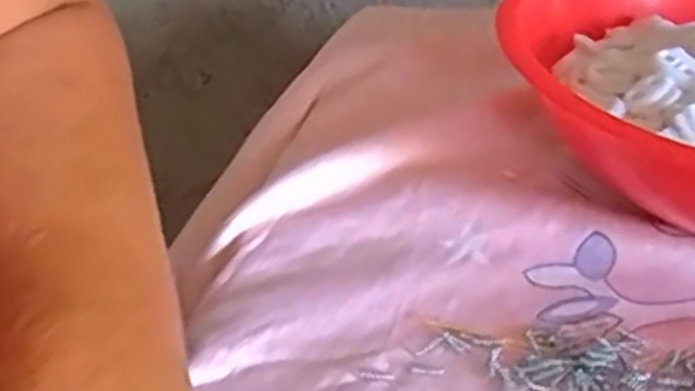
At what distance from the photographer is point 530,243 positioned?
0.358 meters

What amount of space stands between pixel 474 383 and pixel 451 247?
7.3 centimetres

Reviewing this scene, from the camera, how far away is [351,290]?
0.344 m

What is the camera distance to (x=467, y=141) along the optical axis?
424 millimetres

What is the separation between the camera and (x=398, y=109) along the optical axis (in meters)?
0.455

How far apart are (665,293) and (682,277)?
0.011m

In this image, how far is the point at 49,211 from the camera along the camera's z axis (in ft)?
0.869

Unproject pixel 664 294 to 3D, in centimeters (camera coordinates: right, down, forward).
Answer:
(12.6, 4.0, 33.3)

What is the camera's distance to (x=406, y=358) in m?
0.317

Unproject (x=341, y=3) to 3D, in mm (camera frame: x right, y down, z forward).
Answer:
(-4, -175, 787)

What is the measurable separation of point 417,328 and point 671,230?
116 millimetres

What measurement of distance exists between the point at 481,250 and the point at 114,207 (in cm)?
14.8

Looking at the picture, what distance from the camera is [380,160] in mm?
415

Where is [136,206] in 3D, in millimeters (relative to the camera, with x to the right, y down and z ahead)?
(-65, 3, 289)

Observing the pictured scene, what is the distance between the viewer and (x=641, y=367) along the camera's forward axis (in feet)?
0.981

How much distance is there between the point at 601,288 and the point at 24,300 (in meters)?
0.207

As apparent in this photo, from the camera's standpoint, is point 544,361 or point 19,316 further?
point 544,361

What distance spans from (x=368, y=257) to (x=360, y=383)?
0.068 metres

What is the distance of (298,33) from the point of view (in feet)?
2.651
